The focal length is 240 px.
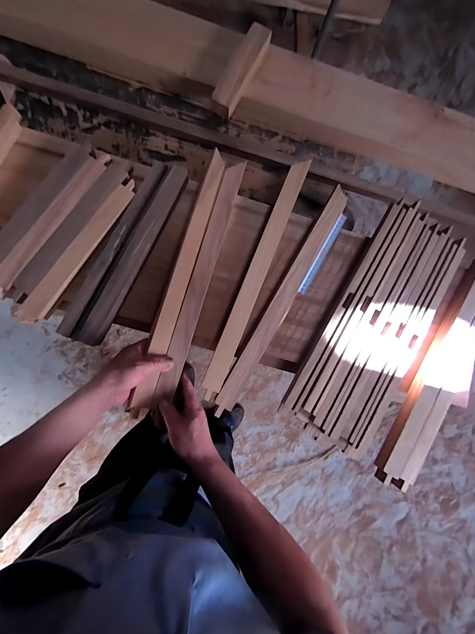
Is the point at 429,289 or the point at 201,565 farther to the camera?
the point at 429,289

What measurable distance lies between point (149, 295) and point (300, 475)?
1254 mm

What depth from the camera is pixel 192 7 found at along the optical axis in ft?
4.363

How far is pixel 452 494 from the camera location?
133.2cm

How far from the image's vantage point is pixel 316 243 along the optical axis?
18.86 inches

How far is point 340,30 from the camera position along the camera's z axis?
144.8 centimetres

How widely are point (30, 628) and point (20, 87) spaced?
90.5 centimetres

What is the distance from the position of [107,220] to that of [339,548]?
5.666ft

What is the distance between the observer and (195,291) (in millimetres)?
449

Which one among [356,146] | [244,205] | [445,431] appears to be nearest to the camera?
[244,205]

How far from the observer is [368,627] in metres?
1.193

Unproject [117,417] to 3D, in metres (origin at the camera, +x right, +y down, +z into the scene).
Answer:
(-0.570, 0.478, 1.162)

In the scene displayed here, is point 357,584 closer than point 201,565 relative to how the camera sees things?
No

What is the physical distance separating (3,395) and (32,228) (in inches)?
44.80

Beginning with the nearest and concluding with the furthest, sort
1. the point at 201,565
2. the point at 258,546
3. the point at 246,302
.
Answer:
the point at 201,565, the point at 258,546, the point at 246,302

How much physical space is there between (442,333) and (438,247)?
17.7cm

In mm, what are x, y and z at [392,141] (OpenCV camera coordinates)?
(375, -423, 590)

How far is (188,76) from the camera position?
551 mm

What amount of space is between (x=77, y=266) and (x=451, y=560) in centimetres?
212.5

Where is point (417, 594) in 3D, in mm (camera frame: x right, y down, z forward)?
(929, 1429, 1259)

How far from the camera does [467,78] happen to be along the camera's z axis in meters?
1.470

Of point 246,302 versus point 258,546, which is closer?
point 258,546

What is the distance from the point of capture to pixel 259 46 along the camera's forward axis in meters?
0.543
